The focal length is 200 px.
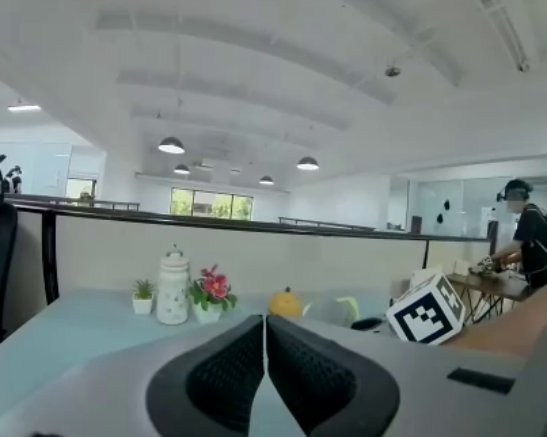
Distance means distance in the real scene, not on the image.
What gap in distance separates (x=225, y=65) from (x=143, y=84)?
5.455ft

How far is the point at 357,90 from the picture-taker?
3370 mm

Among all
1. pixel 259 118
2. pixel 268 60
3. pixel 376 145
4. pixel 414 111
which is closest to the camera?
pixel 268 60

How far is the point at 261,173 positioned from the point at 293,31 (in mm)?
4888

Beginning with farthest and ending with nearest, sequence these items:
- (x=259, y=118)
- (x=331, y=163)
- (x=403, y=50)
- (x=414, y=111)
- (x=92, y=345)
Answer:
(x=331, y=163) > (x=259, y=118) > (x=414, y=111) > (x=403, y=50) > (x=92, y=345)

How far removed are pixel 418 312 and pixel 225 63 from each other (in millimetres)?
4086

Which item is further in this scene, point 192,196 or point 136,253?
point 192,196

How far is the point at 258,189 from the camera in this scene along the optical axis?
275.12 inches

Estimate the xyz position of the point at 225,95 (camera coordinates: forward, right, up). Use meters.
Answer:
(3.757, -0.958, 2.545)

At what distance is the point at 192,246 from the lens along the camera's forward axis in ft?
2.045

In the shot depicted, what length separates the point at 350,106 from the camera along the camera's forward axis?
4.105 m

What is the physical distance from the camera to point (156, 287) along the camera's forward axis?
570mm

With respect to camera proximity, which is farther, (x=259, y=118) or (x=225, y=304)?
(x=259, y=118)

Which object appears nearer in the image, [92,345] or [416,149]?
[92,345]

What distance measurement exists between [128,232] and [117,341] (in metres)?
0.331

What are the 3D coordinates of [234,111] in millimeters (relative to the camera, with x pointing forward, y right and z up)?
(4462, -917, 2544)

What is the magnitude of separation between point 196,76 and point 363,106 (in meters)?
3.568

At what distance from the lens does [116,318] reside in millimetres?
403

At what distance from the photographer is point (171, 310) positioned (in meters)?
0.430

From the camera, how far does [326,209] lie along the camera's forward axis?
5839 millimetres

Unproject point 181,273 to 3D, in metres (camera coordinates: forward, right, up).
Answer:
(0.452, -0.219, -0.133)

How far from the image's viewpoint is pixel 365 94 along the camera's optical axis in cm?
346.0

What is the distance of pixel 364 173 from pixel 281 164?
10.850 feet
